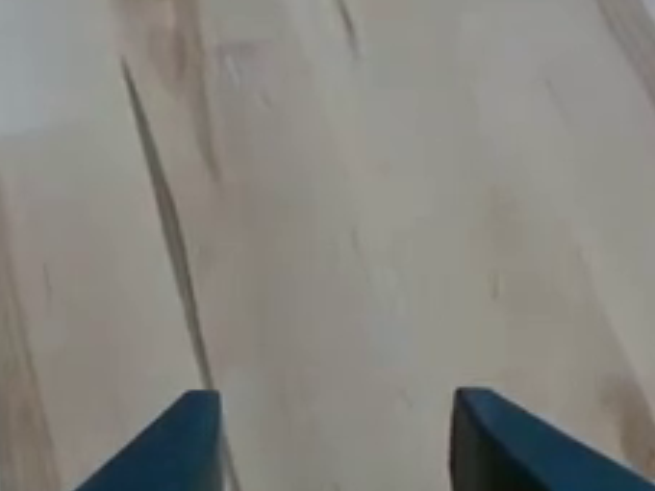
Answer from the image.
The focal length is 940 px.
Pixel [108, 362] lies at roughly 0.190 m from the camera.
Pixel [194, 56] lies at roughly 0.226 m from the camera.
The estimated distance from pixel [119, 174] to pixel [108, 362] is 0.044 m.
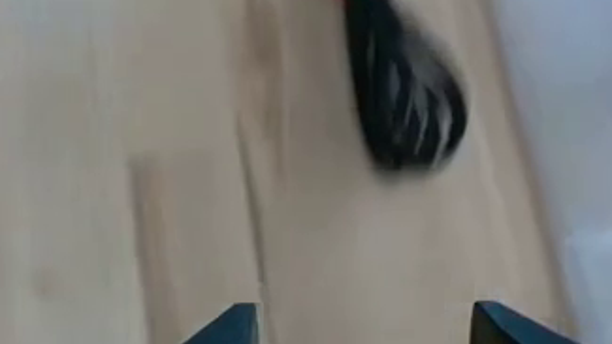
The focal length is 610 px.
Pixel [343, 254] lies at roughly 0.243 m from the camera.
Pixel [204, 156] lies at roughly 0.247 m from the camera.
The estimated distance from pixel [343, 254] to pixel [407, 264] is 0.027 m.
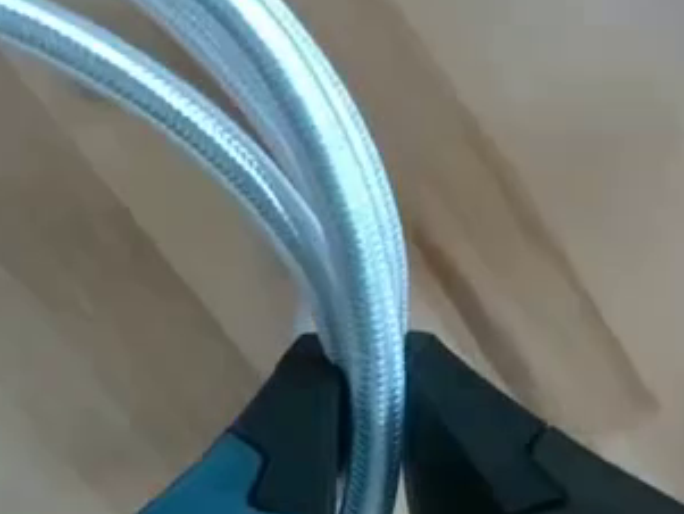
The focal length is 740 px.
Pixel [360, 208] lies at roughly 0.095 m from the camera.
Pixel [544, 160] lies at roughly 0.128 m from the camera.
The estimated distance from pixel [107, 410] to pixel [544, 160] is 0.093 m.
